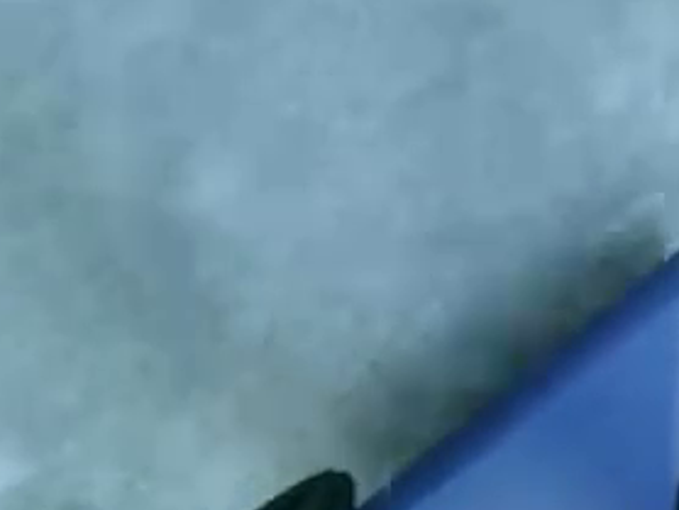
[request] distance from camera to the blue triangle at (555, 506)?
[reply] I'd estimate 10.5 cm.
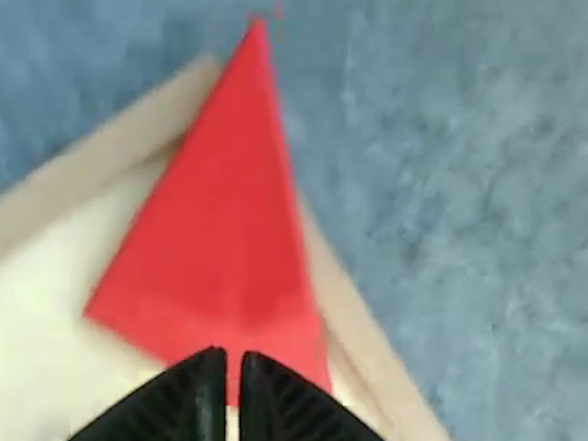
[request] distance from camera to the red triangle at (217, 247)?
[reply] I'd estimate 13.6 cm.
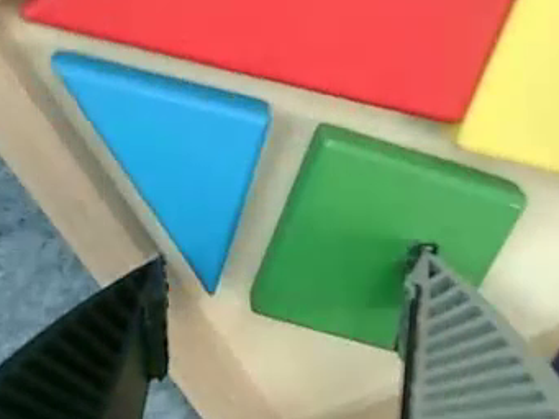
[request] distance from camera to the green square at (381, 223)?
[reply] I'd estimate 12.2 cm.
